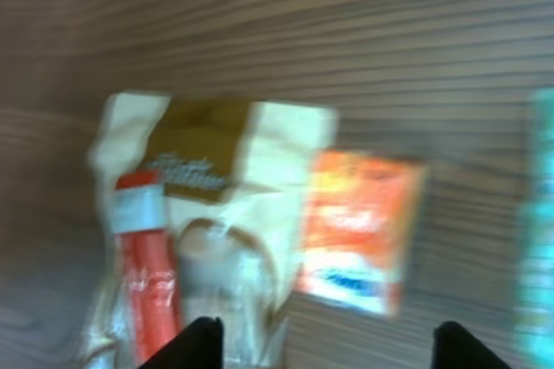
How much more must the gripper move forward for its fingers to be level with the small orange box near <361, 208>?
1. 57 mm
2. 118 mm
2
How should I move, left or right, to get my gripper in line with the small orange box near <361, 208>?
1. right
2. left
1
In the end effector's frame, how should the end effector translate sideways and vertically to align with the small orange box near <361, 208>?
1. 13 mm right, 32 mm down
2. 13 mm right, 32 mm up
1
